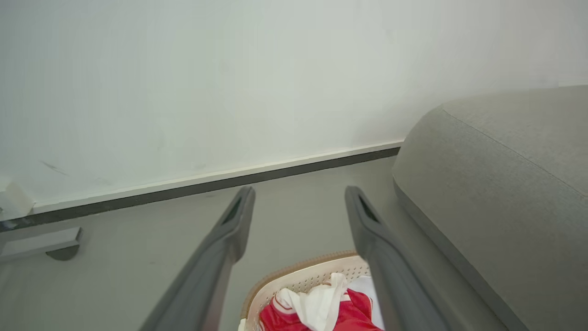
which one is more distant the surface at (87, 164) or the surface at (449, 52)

The surface at (449, 52).

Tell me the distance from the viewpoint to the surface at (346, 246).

60.1 cm.

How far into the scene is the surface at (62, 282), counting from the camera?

50.3 cm.

